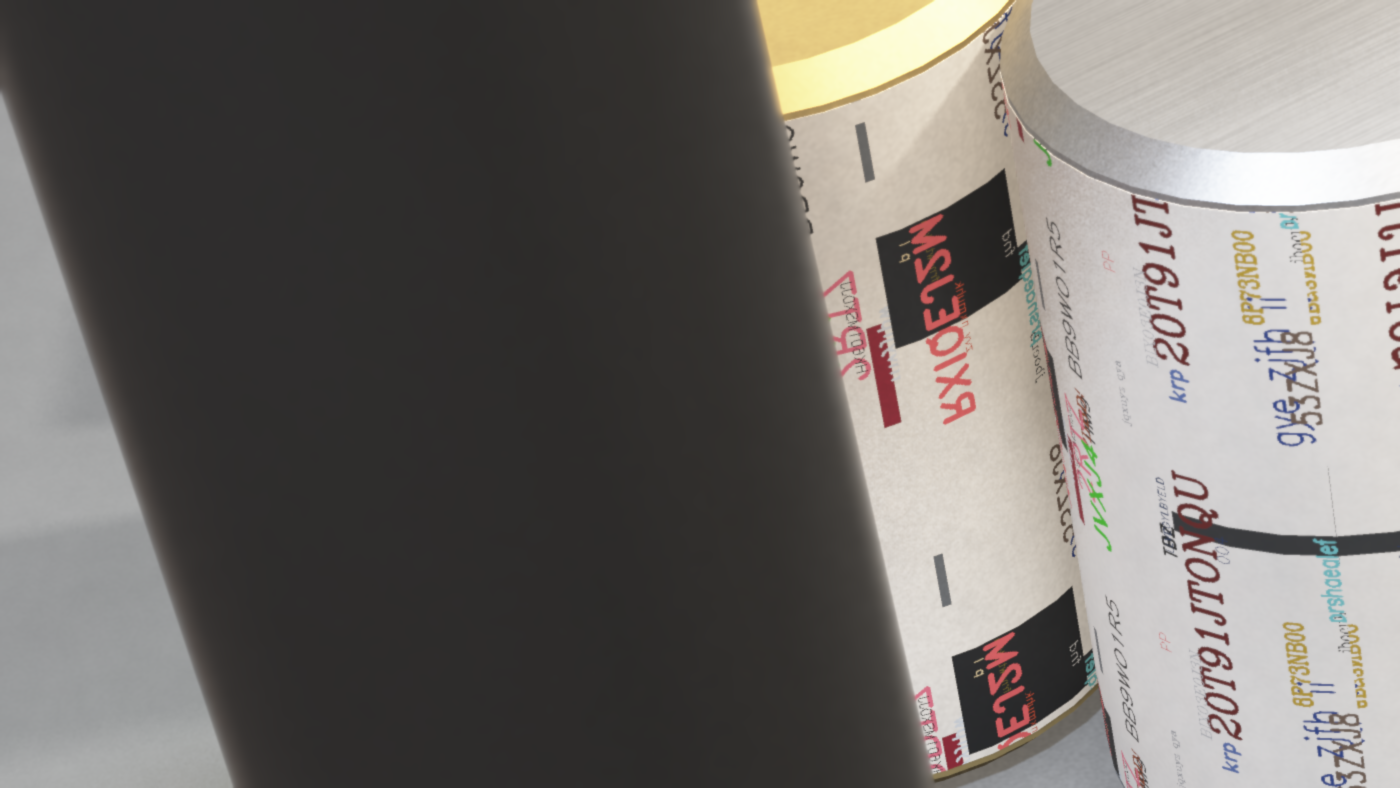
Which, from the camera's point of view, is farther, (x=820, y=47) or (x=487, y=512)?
(x=820, y=47)

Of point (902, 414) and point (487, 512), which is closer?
point (487, 512)

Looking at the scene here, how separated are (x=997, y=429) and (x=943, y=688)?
0.120ft

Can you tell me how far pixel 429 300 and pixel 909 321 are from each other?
331mm

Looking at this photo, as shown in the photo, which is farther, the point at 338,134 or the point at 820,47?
the point at 820,47

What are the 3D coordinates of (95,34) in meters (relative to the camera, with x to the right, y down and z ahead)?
(-0.032, -0.019, 0.263)

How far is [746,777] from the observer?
0.965 feet

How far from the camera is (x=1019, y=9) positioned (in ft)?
1.92

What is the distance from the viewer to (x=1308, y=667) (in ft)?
1.92

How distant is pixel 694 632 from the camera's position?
0.29 m

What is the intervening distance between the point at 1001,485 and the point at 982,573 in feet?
0.04

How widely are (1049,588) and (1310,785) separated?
0.05 m

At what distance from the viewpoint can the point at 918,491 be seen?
2.008 feet

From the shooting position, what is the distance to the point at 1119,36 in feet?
1.88

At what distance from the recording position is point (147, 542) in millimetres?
859

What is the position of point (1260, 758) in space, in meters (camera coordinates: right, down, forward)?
(0.066, 0.043, 0.597)

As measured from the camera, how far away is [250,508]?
281mm

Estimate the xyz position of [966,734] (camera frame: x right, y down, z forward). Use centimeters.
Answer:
(3.4, 4.3, 63.5)

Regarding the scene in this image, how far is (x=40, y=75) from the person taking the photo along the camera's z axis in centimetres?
26.9

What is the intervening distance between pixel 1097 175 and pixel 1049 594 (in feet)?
0.29

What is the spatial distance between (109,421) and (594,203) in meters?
0.63
